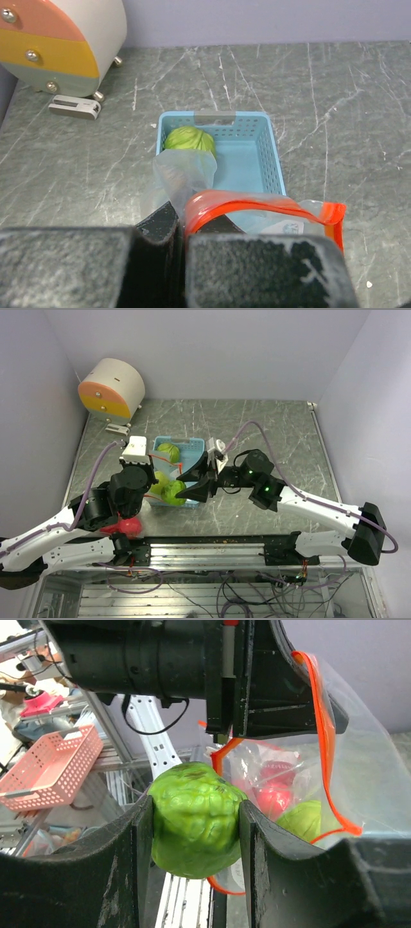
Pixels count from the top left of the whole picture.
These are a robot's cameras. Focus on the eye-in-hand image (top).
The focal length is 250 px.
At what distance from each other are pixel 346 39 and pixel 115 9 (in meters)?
0.65

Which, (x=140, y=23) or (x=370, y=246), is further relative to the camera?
(x=140, y=23)

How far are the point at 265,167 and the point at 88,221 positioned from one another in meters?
0.34

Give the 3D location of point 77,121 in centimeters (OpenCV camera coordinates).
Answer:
(-28.3, -7.7, 55.5)

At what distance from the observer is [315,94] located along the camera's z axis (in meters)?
0.63

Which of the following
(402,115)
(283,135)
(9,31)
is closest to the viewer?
(9,31)

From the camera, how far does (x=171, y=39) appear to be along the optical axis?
2.233ft

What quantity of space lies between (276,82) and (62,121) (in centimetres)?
52.0

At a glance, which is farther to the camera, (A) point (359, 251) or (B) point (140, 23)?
(B) point (140, 23)

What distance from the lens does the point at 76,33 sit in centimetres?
41.6

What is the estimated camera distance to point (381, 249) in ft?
1.46

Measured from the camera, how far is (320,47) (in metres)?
0.73

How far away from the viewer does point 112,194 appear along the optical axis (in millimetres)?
475

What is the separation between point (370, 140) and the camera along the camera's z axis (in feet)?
1.86

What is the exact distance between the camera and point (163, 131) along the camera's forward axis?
0.47 metres

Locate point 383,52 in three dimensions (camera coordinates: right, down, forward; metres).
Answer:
(0.526, -0.304, 0.730)

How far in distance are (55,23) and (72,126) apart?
212 mm
